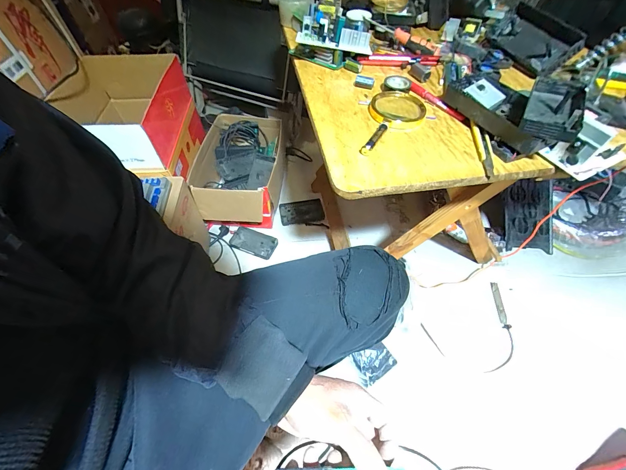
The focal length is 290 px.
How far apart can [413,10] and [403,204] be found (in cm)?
62.1

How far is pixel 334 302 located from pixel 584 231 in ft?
3.40

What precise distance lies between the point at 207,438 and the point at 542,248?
3.584 ft

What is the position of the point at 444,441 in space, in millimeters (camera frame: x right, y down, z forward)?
(303, 477, 661)

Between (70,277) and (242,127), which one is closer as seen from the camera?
(70,277)

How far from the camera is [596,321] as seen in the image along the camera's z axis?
0.84m

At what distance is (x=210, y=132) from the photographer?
104.4 cm

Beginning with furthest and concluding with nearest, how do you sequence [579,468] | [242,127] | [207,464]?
[242,127] → [579,468] → [207,464]

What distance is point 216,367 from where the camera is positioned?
292mm

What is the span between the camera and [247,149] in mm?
1044

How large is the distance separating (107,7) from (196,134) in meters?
0.77

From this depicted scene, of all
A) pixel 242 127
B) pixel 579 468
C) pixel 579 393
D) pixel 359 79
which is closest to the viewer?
pixel 359 79

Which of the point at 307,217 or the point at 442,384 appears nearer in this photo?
the point at 442,384

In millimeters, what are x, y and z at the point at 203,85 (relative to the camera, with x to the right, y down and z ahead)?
(-468, -640, 1227)

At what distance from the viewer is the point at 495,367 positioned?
757 millimetres

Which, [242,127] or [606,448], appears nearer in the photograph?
[606,448]

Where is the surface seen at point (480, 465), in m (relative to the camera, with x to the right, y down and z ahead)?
(0.372, 0.513, 0.638)

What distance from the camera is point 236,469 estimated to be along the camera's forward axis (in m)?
0.31

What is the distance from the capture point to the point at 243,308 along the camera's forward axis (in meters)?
0.33

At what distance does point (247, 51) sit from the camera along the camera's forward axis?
107.5 centimetres

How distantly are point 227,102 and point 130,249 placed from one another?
4.126 ft

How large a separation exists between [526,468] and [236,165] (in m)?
1.12

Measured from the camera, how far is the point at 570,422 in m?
0.69
